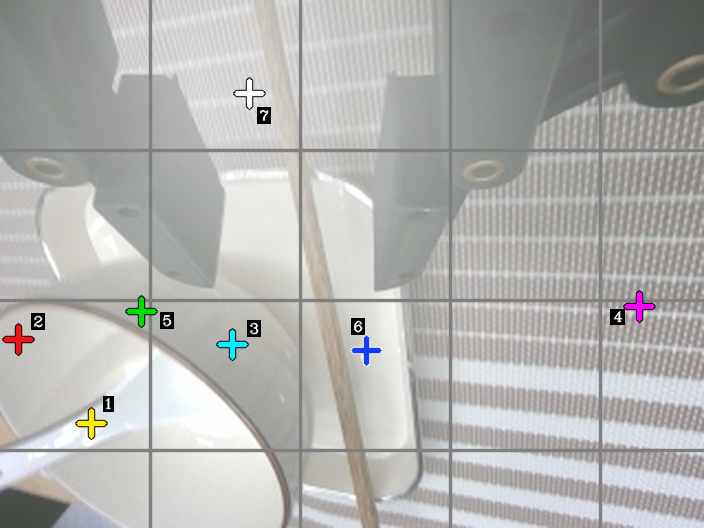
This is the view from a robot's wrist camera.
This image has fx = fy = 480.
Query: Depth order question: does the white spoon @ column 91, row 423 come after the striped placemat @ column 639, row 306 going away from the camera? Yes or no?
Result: yes
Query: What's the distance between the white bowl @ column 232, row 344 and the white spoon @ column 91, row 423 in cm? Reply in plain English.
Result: That's roughly 8.4 centimeters.
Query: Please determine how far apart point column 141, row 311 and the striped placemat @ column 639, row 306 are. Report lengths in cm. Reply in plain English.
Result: I get 14.7 centimeters.
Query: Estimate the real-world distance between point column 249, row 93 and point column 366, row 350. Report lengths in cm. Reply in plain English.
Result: Straight line: 10.4 centimeters.
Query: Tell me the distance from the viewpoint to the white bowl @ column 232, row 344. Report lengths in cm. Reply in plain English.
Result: About 13.5 centimeters.
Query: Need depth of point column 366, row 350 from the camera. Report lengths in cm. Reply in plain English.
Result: Estimated at 18.9 centimeters.
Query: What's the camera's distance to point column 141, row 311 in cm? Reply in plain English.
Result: 12.8 centimeters.
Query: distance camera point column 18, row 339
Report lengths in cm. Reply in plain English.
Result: I'd estimate 15.9 centimeters.
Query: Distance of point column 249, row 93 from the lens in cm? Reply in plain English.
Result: That's 15.3 centimeters.
